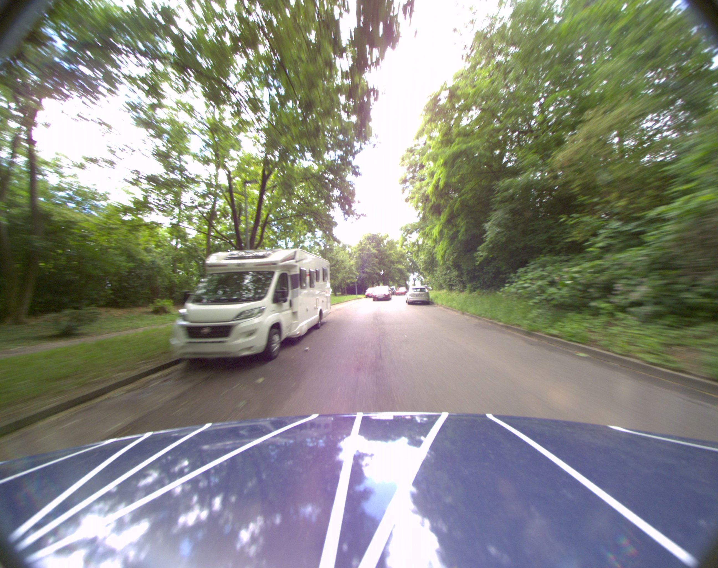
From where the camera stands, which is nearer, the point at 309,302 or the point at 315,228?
the point at 309,302

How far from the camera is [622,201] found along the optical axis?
7.13m

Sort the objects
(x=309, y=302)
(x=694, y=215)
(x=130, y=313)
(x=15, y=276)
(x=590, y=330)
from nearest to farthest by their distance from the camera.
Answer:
(x=694, y=215) → (x=590, y=330) → (x=309, y=302) → (x=15, y=276) → (x=130, y=313)

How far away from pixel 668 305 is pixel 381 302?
1930 centimetres

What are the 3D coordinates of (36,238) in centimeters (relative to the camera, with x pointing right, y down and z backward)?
(-1428, -215, -1111)

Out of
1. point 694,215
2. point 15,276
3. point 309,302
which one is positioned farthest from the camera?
point 15,276

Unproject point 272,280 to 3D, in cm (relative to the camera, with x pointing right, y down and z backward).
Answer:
(-207, -14, -594)

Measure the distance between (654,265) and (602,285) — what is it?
0.99m

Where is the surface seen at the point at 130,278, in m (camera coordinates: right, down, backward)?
(-14.21, -0.53, -15.56)

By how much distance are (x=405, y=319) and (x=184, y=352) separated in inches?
343

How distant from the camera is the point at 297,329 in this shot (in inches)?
272

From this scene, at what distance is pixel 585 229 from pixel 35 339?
19.4 metres

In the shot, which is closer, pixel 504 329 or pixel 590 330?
pixel 590 330

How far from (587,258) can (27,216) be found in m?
22.2

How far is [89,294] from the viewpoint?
13541mm

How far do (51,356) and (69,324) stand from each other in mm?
4940

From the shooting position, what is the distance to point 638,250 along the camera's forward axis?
6346 mm

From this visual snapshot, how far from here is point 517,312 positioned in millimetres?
8658

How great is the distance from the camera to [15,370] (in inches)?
207

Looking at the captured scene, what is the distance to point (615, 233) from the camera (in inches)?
260

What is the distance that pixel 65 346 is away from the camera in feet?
29.1

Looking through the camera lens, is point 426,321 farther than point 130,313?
No

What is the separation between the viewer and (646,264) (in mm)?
4992
